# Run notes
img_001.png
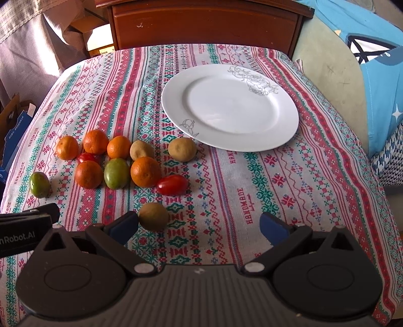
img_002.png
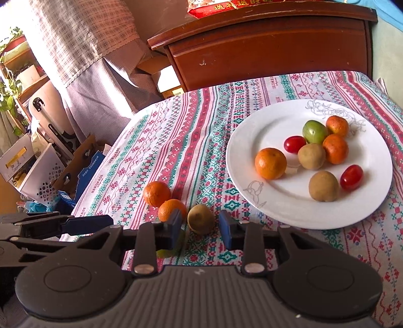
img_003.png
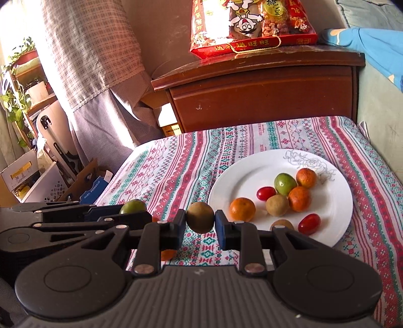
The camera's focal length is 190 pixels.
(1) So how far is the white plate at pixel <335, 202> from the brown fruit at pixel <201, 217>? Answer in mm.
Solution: The 3D distance between the white plate at pixel <335, 202> and the brown fruit at pixel <201, 217> comes to 190 mm.
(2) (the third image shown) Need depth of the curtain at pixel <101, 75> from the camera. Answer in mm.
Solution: The camera sees the curtain at pixel <101, 75> at a depth of 502 mm.
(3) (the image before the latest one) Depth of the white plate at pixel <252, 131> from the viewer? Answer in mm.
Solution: The camera is separated from the white plate at pixel <252, 131> by 239 mm.
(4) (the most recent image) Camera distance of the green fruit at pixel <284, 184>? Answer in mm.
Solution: The green fruit at pixel <284, 184> has a depth from the camera of 231 mm.
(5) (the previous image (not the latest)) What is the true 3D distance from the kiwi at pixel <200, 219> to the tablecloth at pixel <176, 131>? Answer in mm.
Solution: In the real scene, the kiwi at pixel <200, 219> and the tablecloth at pixel <176, 131> are separated by 203 mm, point to point.
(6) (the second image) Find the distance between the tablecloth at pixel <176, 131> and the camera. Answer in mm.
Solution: The distance between the lens and the tablecloth at pixel <176, 131> is 331 mm.
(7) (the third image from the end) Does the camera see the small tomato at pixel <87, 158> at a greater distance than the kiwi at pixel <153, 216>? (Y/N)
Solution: Y
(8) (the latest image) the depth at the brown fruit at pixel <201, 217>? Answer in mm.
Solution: The camera sees the brown fruit at pixel <201, 217> at a depth of 133 mm.
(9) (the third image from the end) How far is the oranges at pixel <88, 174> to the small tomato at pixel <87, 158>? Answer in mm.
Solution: Taking depth into account, the oranges at pixel <88, 174> and the small tomato at pixel <87, 158> are 34 mm apart.
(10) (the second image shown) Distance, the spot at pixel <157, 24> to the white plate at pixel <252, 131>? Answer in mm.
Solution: The estimated distance from the white plate at pixel <252, 131> to the spot at pixel <157, 24> is 749 mm.
